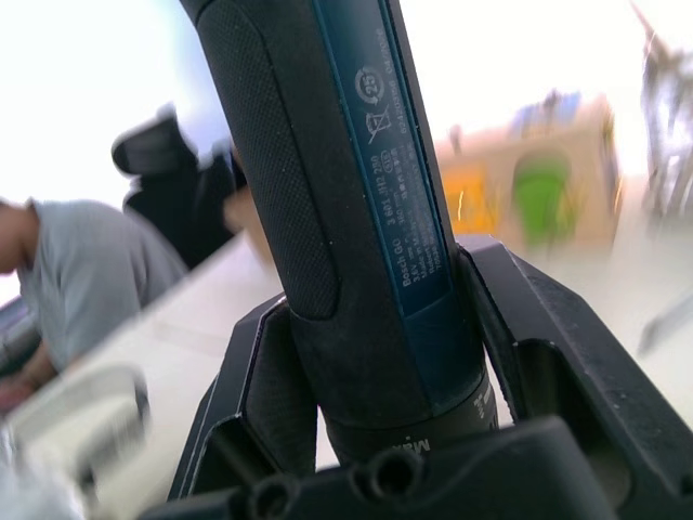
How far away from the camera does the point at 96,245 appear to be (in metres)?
0.905

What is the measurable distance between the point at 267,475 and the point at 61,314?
1.040 meters

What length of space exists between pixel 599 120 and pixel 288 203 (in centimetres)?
37.0

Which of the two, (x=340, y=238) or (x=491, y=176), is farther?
(x=491, y=176)

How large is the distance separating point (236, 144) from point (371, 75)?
0.079 ft

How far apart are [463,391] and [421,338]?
0.050 ft

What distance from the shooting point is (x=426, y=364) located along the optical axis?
0.072 m

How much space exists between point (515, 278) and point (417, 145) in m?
0.026

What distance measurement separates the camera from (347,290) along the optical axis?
0.068 metres

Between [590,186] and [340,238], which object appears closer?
[340,238]

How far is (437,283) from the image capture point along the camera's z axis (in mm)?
72

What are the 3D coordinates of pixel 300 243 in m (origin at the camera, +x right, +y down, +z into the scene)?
(-0.008, -0.002, 0.068)

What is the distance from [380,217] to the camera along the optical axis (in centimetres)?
6.5

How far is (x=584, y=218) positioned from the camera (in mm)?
383

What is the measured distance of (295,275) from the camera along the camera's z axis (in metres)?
0.071

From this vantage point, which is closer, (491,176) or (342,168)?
(342,168)

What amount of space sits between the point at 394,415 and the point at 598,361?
0.114ft

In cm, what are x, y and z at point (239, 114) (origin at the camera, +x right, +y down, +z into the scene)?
(-1.7, -2.2, 6.5)

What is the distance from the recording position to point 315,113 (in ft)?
0.200

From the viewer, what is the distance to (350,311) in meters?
0.069

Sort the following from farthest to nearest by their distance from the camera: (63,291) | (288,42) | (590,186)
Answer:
(63,291) → (590,186) → (288,42)

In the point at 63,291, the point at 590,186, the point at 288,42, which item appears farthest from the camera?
the point at 63,291

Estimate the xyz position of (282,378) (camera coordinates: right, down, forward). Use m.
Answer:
(-0.012, 0.021, 0.074)
